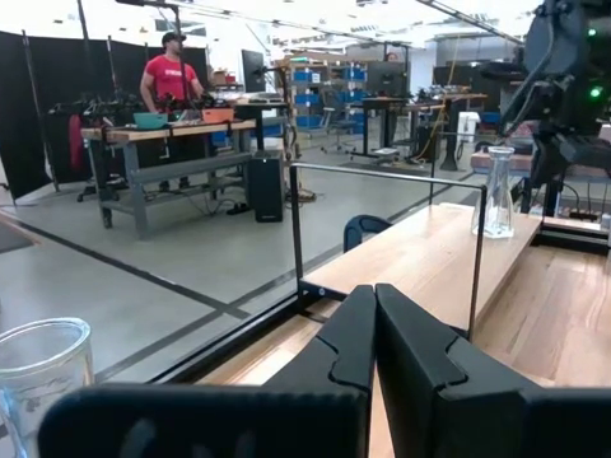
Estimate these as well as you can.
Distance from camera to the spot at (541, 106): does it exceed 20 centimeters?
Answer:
yes
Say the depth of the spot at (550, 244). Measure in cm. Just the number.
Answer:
66.8
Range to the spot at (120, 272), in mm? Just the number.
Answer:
2801
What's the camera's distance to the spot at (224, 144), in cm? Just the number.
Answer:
438.1
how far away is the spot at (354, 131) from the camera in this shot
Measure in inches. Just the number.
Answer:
210.6
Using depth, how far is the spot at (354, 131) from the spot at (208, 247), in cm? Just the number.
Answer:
290.8
